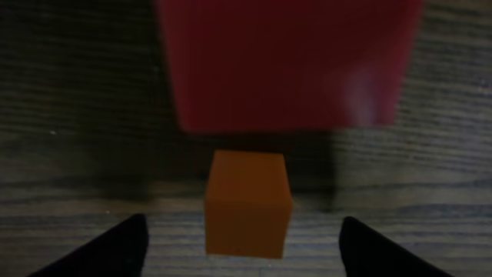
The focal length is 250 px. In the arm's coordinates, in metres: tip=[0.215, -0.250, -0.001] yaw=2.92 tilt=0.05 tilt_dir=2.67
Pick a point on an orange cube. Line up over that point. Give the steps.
Orange cube: pixel (247, 204)
Where the gripper would land: (241, 207)
Offset right in the image ≈ 0.003 m
Offset up in the image ≈ 0.027 m
Image right, in the arm's axes = (cos(yaw), sin(yaw)) = (cos(2.92), sin(2.92)) = (-0.976, 0.220)
Image up, in the arm's axes = (-sin(yaw), cos(yaw)) = (-0.220, -0.976)
Move = offset right * image right + offset up * image up = 0.003 * (-0.976, 0.220) + 0.027 * (-0.220, -0.976) = (-0.009, -0.026) m
New position = tip + move = (0.215, -0.250) + (-0.009, -0.026) = (0.206, -0.276) m
Length of the move = sqrt((-0.009)^2 + (-0.026)^2) = 0.028 m
Lined up to begin with (within 0.02 m)? 0.028 >= 0.02, so no
